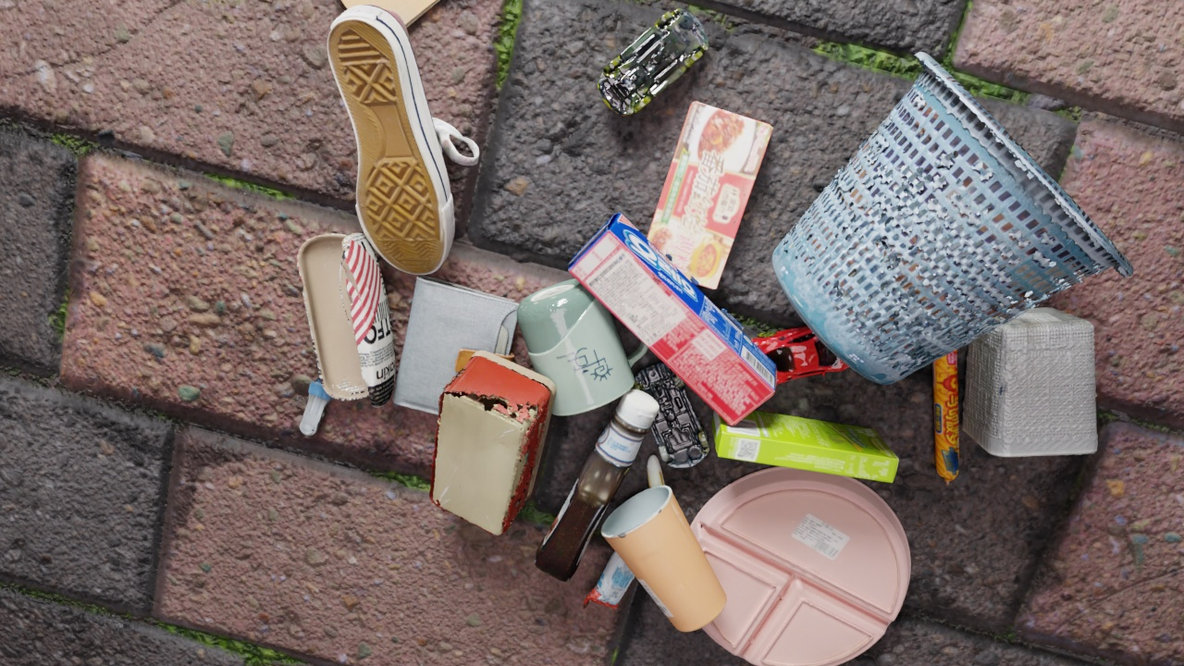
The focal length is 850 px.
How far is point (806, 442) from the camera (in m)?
0.768
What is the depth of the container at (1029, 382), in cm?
75.0
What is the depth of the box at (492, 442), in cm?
77.1
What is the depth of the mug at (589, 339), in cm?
77.7
